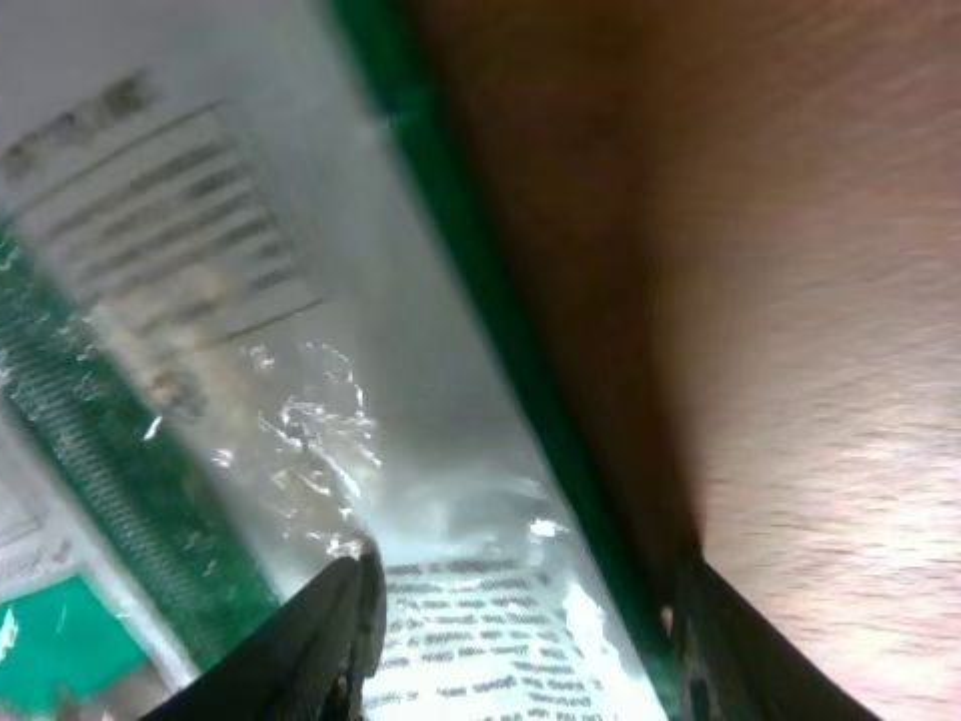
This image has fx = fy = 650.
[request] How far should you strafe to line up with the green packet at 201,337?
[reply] 4.4 cm left or so.
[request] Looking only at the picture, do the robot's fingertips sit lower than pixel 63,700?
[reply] No.
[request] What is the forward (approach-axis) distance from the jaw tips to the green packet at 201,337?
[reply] Around 1.3 cm to go.
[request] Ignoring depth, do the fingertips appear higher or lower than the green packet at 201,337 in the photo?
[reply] In the photo, the fingertips appear lower than the green packet at 201,337.
